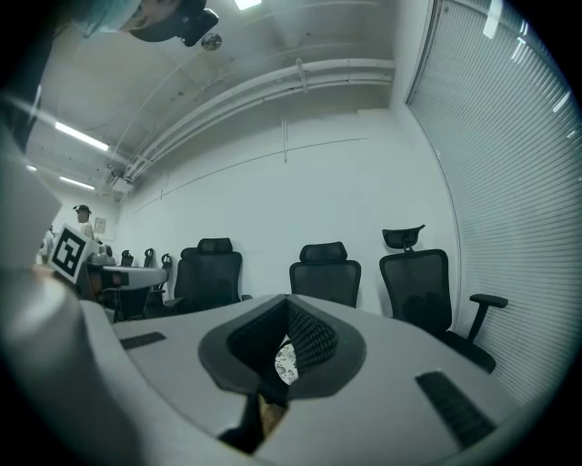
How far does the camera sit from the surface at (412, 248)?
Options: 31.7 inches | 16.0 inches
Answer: 31.7 inches
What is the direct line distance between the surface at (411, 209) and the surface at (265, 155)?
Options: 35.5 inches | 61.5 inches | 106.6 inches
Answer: 61.5 inches
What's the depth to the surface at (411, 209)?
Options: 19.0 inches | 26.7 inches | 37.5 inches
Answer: 37.5 inches
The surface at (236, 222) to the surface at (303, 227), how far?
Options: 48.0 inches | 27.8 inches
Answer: 27.8 inches
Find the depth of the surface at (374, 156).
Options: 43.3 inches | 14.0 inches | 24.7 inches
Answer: 43.3 inches
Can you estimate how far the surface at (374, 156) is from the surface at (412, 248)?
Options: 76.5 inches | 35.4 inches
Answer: 35.4 inches
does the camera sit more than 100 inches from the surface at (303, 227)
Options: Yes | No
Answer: No
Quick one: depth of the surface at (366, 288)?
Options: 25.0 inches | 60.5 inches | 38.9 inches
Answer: 38.9 inches
